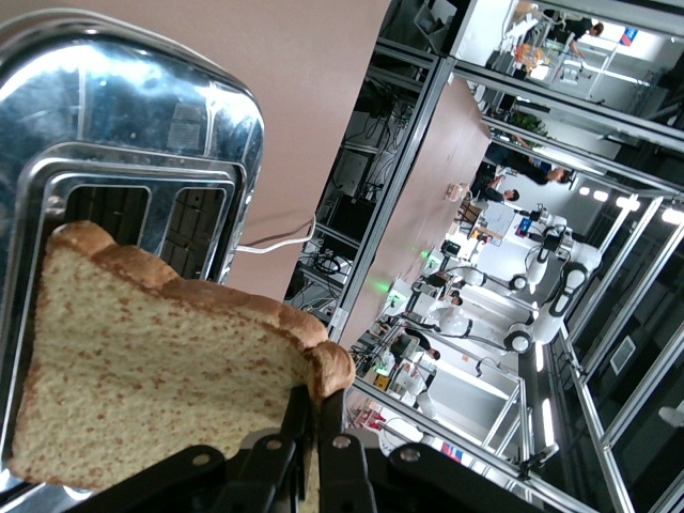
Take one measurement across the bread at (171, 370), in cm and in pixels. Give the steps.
Actual span ~ 10.6 cm
Endpoints: (33, 347), (327, 396)
Apparent span = sqrt((327 - 33)**2 + (396 - 347)**2) = 298 px
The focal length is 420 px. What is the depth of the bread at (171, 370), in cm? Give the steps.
Depth = focal length * actual span / apparent span = 420 * 10.6 / 298 = 14.9 cm
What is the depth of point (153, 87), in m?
0.153
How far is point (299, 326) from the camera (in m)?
0.145
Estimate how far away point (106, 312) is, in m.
0.142
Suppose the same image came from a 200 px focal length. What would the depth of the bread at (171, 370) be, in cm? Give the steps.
Depth = focal length * actual span / apparent span = 200 * 10.6 / 298 = 7.1 cm
